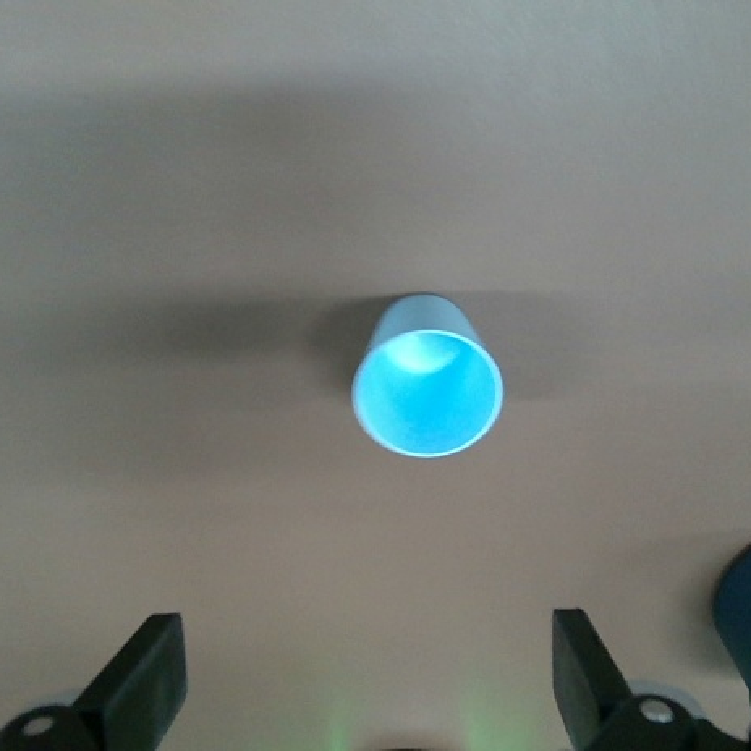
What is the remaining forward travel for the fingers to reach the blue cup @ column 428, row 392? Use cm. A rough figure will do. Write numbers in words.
twenty-four centimetres
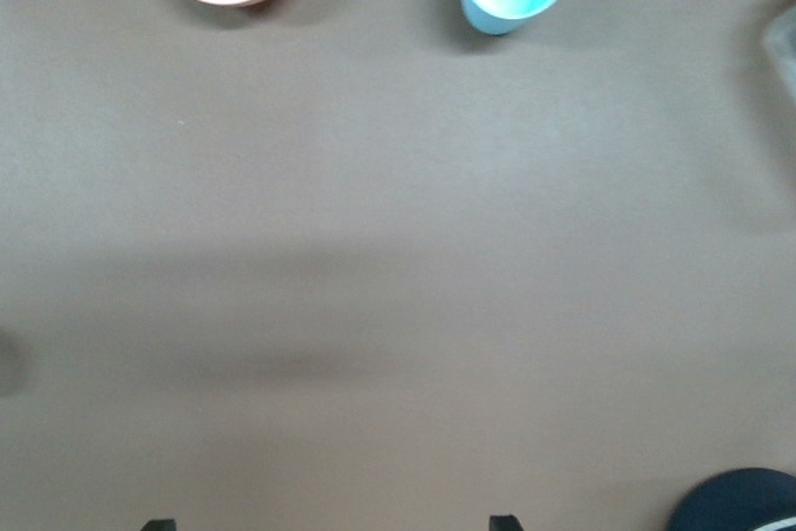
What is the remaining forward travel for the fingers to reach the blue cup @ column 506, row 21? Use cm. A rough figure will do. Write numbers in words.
twenty-six centimetres
